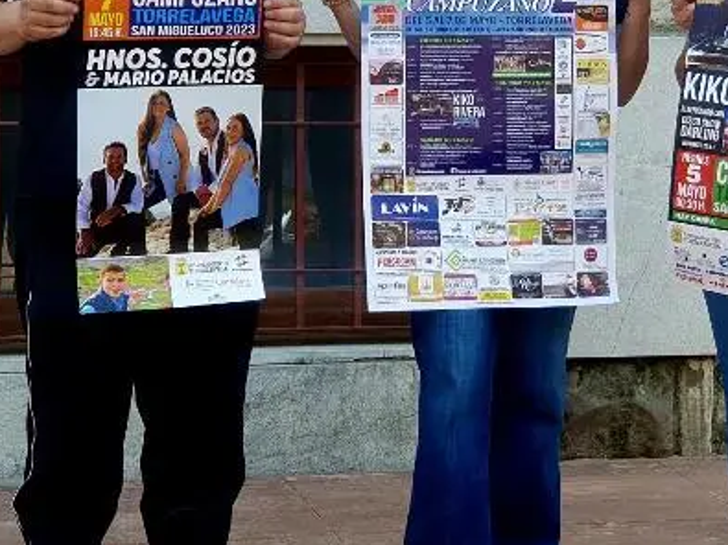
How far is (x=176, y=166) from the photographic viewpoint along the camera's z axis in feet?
14.0

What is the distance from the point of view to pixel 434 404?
14.7ft

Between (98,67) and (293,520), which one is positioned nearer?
(98,67)

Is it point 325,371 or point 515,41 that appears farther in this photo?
point 325,371

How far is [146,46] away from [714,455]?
322 centimetres

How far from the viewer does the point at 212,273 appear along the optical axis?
430 cm

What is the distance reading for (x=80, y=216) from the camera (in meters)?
4.23

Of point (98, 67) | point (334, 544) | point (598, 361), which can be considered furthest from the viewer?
point (598, 361)

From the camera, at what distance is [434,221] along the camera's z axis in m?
4.51

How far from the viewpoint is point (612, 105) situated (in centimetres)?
454

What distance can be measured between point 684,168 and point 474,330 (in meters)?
0.60

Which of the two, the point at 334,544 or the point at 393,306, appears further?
the point at 334,544

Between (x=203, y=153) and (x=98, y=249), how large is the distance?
0.96 ft

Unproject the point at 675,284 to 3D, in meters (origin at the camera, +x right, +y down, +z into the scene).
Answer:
(1.01, 0.04, 6.67)

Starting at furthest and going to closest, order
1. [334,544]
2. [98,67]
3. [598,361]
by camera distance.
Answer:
[598,361], [334,544], [98,67]

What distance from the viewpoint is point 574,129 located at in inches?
178

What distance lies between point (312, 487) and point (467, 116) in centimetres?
215

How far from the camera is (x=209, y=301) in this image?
428 centimetres

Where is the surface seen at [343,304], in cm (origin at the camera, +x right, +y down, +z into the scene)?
(-6, 10, 672)

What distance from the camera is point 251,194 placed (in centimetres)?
435

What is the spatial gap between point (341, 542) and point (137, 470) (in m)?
1.09

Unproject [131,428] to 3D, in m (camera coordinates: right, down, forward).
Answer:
(-0.71, 0.47, 6.44)

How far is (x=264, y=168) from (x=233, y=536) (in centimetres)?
141
